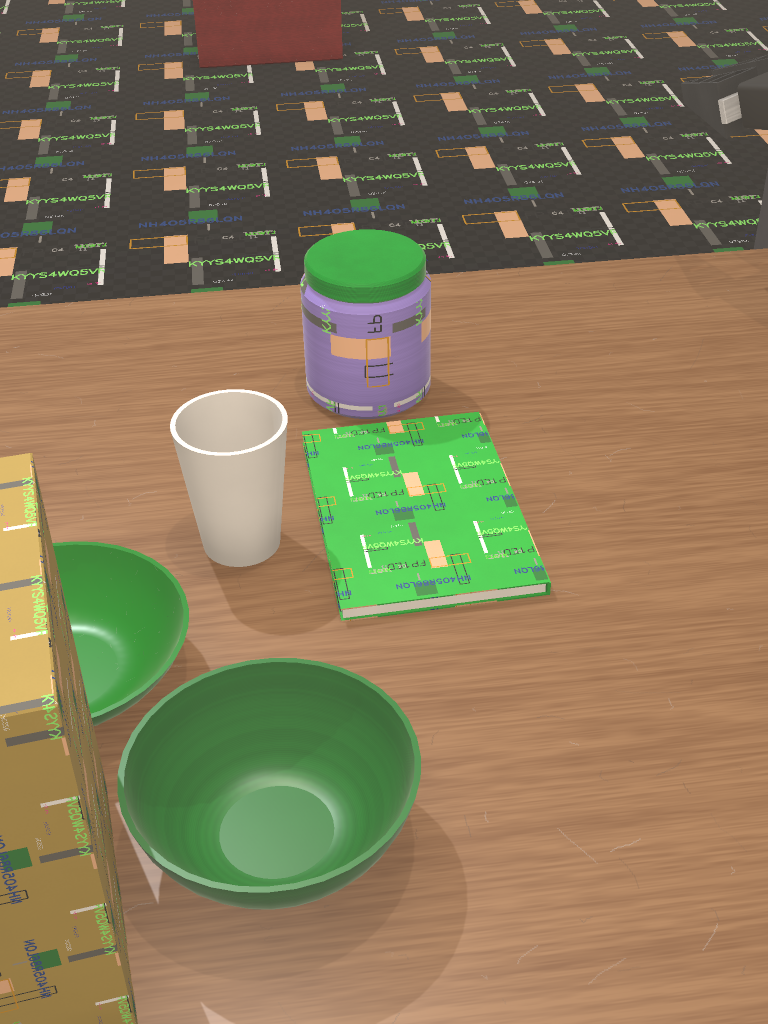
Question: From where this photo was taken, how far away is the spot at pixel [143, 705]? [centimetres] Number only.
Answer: 70.7

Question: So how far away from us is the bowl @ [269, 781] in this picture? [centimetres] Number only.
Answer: 65.9

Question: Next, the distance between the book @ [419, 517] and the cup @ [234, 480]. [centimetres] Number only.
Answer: 12.9

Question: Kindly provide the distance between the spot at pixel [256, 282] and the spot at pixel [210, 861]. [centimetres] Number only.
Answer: 188.8

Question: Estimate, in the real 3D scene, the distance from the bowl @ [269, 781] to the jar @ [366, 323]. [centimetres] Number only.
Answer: 33.5

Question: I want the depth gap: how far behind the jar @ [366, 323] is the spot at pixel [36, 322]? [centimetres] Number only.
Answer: 16.8

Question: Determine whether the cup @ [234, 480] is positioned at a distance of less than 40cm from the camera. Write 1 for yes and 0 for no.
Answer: 0

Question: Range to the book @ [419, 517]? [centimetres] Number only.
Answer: 81.5

